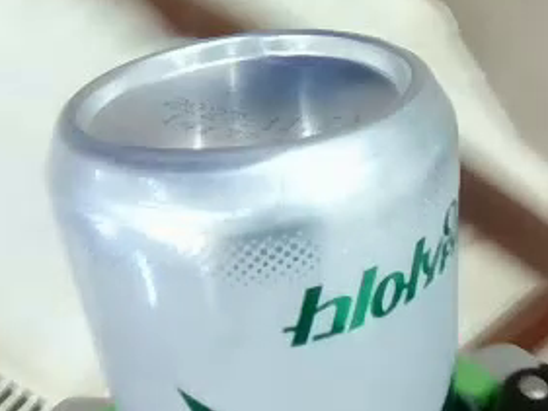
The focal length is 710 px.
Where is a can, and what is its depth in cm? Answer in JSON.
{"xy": [254, 184], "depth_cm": 7.9}
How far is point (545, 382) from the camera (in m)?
0.103
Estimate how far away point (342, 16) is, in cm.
33.2
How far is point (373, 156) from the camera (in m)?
0.083
